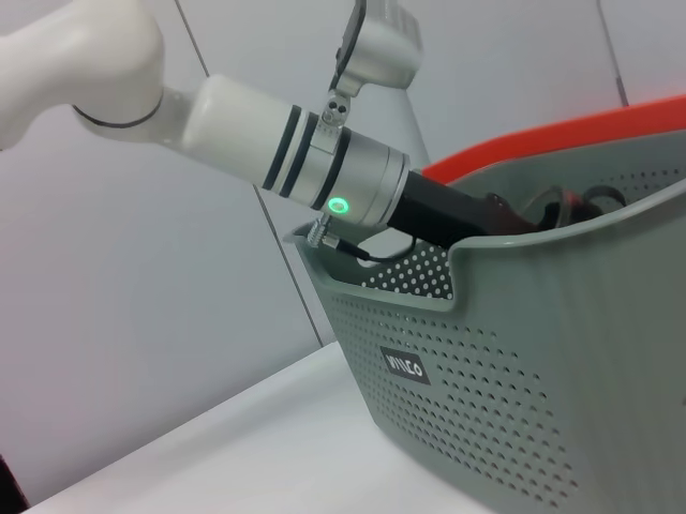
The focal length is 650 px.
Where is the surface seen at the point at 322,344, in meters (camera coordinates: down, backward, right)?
(0.112, -0.866, -0.036)

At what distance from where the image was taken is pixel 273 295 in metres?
0.84

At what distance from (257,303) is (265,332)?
0.04 metres

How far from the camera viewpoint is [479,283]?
31.3 cm

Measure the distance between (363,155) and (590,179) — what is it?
24.6 cm

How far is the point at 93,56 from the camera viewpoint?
371mm

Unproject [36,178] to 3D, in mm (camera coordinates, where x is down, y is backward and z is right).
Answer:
(-91, -722, -344)

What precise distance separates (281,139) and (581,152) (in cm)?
28.5

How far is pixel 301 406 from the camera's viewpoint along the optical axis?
2.270 ft

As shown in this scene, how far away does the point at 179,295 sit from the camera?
0.79 meters

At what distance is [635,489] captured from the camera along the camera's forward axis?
30.3 centimetres

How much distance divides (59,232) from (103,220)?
0.158 feet

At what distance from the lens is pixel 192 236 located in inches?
31.12

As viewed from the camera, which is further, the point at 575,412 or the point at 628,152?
the point at 628,152

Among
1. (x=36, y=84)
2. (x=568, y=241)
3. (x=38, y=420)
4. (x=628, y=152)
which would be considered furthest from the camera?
(x=38, y=420)

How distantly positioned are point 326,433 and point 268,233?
304 mm

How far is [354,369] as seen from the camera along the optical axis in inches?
21.46

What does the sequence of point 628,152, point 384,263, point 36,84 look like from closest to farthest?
point 36,84
point 628,152
point 384,263

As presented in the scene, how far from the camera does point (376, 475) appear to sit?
1.660ft

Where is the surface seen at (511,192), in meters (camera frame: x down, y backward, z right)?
(-0.067, -0.635, 0.159)

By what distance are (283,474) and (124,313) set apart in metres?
0.32

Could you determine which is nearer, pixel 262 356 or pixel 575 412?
pixel 575 412

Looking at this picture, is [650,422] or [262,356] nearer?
[650,422]
